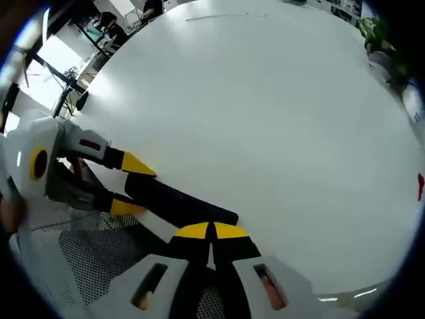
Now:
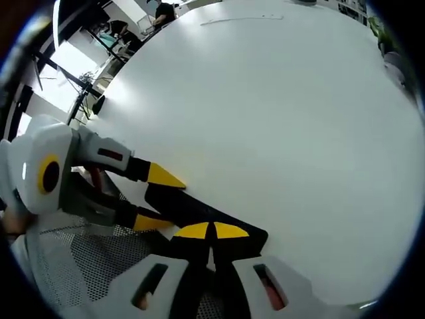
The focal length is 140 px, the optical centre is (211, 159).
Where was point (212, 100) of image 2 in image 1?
[189, 93]
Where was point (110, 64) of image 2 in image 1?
[95, 58]
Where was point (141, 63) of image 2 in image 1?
[125, 57]
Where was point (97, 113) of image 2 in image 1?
[80, 109]
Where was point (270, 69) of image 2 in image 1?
[248, 64]
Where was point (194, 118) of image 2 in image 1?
[171, 110]
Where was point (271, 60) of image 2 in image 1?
[250, 56]
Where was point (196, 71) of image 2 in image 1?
[176, 66]
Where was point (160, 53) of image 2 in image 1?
[144, 48]
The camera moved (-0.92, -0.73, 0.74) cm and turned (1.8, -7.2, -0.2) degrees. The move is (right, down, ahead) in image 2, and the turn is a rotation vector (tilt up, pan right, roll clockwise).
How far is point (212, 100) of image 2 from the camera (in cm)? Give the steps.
In image 1: (189, 93)
Lens distortion: too large to triangulate
Depth ≈ 18.9 cm
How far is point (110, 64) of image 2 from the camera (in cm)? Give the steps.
In image 1: (95, 58)
Lens distortion: too large to triangulate
Depth ≈ 131.9 cm
